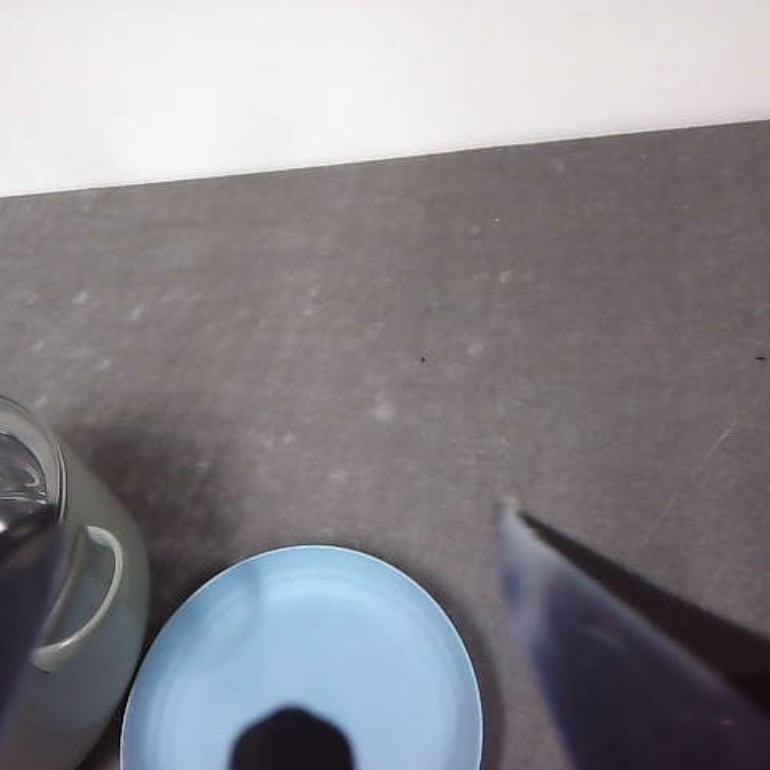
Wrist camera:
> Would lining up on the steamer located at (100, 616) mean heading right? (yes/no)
No
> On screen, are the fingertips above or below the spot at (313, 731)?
The fingertips appear above the spot at (313, 731) in the shot.
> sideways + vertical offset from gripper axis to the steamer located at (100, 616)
Go 8.6 centimetres to the left and 15.9 centimetres down.
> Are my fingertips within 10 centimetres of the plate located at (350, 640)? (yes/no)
No
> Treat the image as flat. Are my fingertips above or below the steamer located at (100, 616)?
In the image, the fingertips are above the steamer located at (100, 616).
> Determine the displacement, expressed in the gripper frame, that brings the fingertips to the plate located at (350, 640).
Using the gripper's own axes, the move from the fingertips to the plate located at (350, 640) is 4.2 centimetres to the right, 22.7 centimetres down and 23.1 centimetres forward.
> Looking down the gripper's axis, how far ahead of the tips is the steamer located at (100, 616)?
It's 16.9 centimetres.
